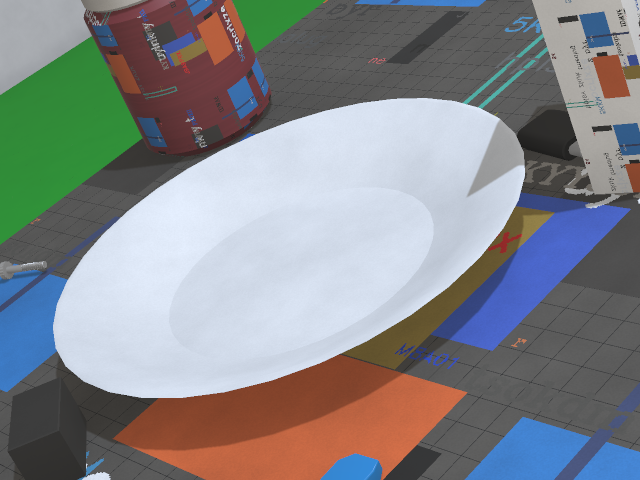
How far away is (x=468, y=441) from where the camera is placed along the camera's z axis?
0.51 metres

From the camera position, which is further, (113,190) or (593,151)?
(113,190)

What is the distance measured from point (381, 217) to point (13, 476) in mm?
202

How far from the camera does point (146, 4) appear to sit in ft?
2.49

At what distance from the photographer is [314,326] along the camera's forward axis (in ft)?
1.97

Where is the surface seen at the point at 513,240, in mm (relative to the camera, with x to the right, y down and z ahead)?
(83, 0, 607)

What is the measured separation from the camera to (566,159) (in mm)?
643

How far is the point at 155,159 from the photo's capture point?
823 millimetres

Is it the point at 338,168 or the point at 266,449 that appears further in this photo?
the point at 338,168

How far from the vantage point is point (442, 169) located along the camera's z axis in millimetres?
661

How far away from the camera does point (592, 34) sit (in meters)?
0.56

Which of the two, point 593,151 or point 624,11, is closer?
point 624,11

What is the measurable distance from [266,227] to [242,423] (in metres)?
0.15

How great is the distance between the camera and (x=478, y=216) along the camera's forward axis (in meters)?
0.60

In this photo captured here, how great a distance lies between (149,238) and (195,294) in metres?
0.05

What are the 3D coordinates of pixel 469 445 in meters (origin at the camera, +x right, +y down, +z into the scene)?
(0.053, 0.073, 0.504)

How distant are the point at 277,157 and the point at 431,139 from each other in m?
0.09
